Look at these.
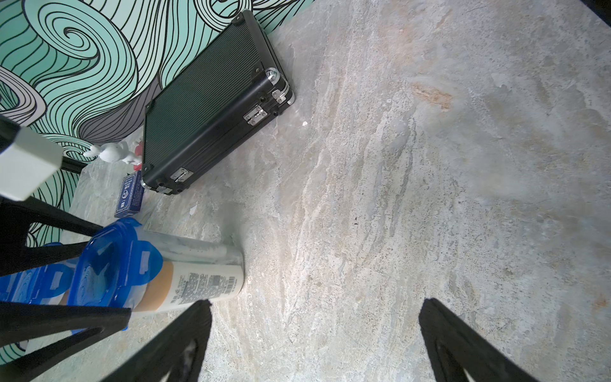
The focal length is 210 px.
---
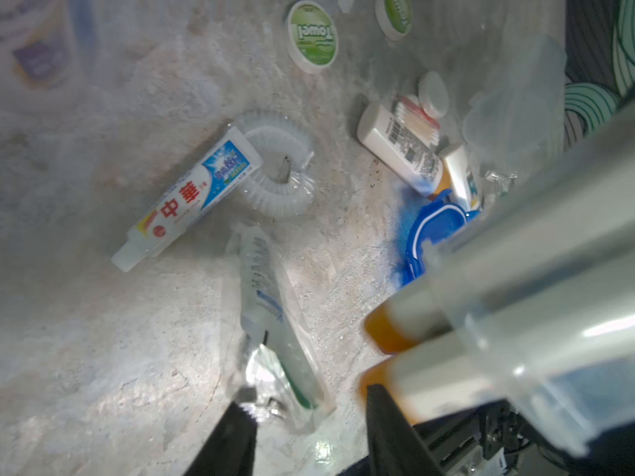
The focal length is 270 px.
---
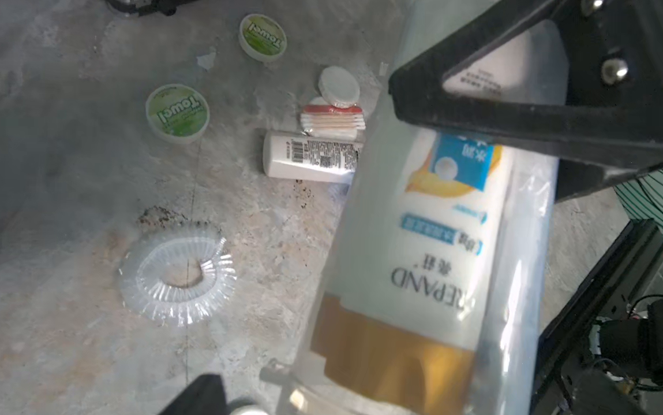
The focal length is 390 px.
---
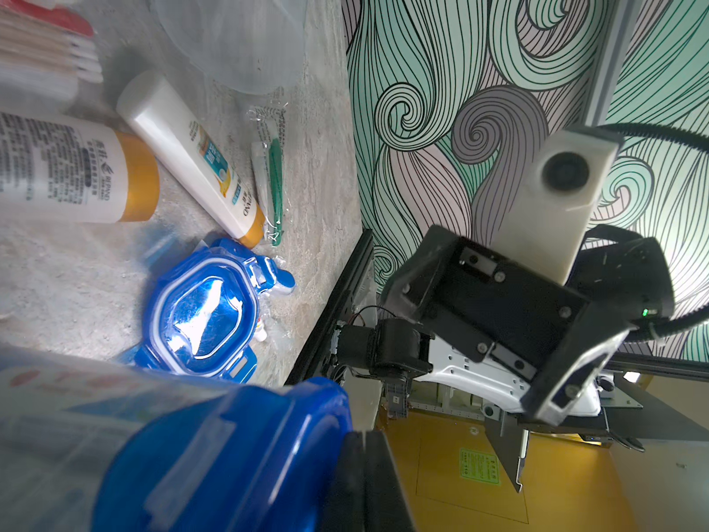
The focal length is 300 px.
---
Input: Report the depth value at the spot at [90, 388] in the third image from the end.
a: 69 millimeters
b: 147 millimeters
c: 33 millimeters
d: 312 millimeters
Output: b: 147 millimeters
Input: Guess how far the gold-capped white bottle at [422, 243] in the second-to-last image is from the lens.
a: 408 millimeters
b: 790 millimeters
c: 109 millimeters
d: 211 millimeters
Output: c: 109 millimeters
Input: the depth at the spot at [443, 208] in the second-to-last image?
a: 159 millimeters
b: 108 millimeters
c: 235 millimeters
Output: b: 108 millimeters
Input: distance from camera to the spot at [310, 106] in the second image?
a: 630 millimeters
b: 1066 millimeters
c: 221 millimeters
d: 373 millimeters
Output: c: 221 millimeters
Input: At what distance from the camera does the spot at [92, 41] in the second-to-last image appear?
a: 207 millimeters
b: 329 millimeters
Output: b: 329 millimeters
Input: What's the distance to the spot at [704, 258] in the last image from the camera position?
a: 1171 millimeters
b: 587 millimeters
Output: b: 587 millimeters
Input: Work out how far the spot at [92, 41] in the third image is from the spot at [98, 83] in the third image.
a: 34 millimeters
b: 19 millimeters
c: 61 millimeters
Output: a: 34 millimeters
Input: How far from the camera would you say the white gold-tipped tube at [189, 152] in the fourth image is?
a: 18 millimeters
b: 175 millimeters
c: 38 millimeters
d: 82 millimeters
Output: b: 175 millimeters
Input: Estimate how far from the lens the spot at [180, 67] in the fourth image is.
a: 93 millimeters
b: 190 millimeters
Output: b: 190 millimeters
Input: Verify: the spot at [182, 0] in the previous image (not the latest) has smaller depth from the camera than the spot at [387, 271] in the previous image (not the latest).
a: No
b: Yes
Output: a: No
